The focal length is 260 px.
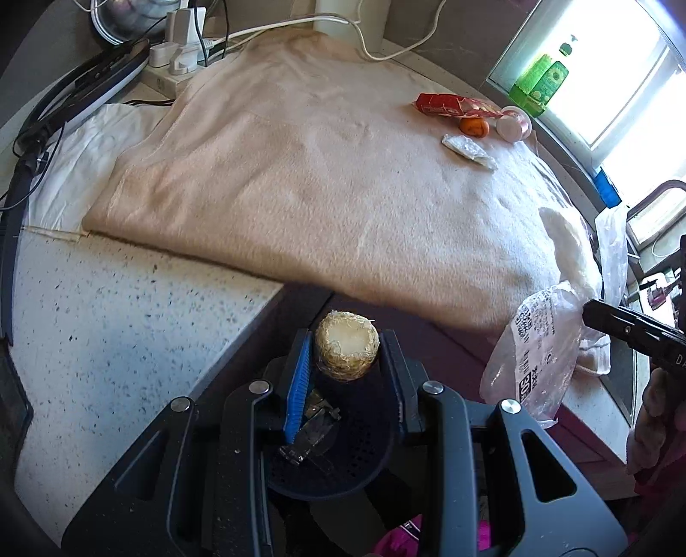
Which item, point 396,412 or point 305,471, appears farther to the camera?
point 305,471

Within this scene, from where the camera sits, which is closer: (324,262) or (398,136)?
(324,262)

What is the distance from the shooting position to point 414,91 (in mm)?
376

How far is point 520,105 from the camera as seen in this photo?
43.9 centimetres

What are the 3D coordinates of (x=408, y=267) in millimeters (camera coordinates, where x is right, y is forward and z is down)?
(45, 180, -3)

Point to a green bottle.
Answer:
[542, 79]

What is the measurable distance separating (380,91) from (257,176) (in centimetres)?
28.0

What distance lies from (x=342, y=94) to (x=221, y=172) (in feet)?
0.706

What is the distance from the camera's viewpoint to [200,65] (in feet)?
0.673

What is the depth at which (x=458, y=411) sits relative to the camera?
2.50 inches

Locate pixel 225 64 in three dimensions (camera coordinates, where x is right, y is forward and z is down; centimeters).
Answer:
(-15.4, 23.7, -26.9)

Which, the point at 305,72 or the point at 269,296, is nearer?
the point at 269,296

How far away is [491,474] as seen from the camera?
0.160 feet

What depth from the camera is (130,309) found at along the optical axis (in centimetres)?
12.5

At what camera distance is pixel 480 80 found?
1.477ft

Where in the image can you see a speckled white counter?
(108, 325)

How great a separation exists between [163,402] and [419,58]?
764mm

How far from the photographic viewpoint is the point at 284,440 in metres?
0.062

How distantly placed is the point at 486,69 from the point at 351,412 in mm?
844
